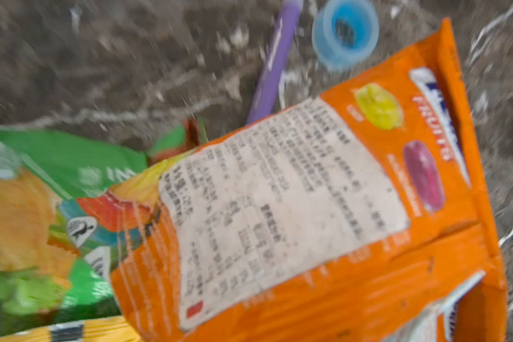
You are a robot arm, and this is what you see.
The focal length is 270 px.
Q1. If a photographer sorted just the orange packet at (323, 225) and the blue tape roll into near and far layers, would the orange packet at (323, 225) go in the background or the foreground?
1: the background
2: the foreground
A1. 2

Q2. To centre the blue tape roll in the photo, should the blue tape roll be slid left or right, as seen from the camera?
1: left
2: right
A2. 1

Q3. Pulled directly away from the camera, would the blue tape roll lead the way ahead of the orange packet at (323, 225)?
1: yes
2: no
A3. 1

